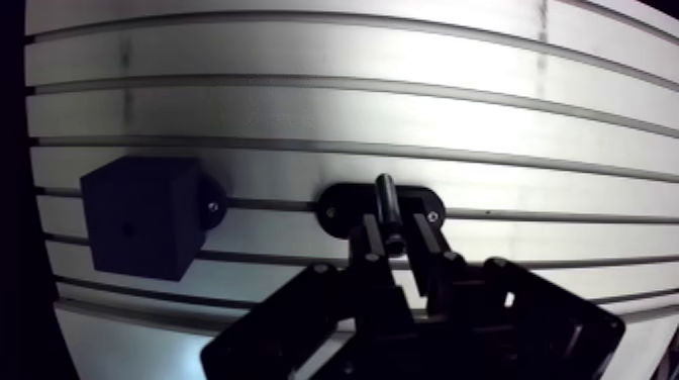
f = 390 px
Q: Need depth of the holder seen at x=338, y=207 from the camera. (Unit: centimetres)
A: Roughly 30.2 centimetres
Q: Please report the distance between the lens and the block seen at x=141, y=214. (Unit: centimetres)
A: Roughly 24.4 centimetres
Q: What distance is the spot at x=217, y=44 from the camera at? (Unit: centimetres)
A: Roughly 27.6 centimetres
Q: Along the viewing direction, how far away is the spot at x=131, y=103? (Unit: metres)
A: Roughly 0.288 metres
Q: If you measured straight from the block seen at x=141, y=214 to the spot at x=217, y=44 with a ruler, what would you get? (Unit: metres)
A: Roughly 0.140 metres
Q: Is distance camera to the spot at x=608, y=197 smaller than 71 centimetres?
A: Yes
